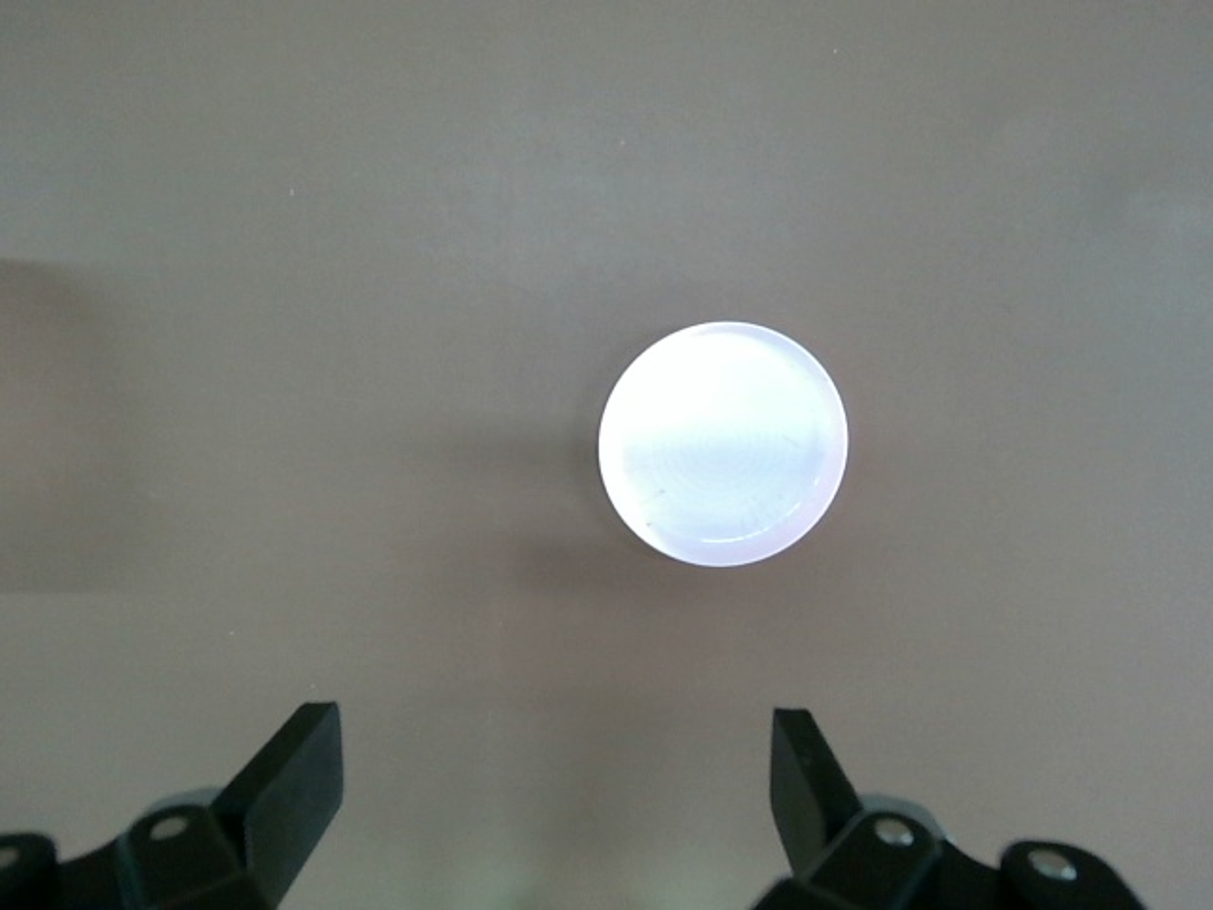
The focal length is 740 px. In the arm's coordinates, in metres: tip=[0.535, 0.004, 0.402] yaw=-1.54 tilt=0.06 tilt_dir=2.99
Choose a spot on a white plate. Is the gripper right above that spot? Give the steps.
White plate: pixel (723, 435)
Where the gripper would land: (597, 446)
Gap right in the image ≈ 0.095 m
Gap up in the image ≈ 0.008 m
Image right, in the arm's axes = (cos(yaw), sin(yaw)) = (cos(-1.54), sin(-1.54)) = (0.031, -1.000)
Image up, in the arm's axes = (-sin(yaw), cos(yaw)) = (1.000, 0.031)
Move = gap right * image right + gap up * image up = 0.095 * (0.031, -1.000) + 0.008 * (1.000, 0.031) = (0.011, -0.095) m
Goal = tip + move = (0.535, 0.004) + (0.011, -0.095) = (0.546, -0.091) m
Distance to move = sqrt(0.011^2 + (-0.095)^2) = 0.096 m
Lined up (within 0.02 m)? 0.096 >= 0.02, so no
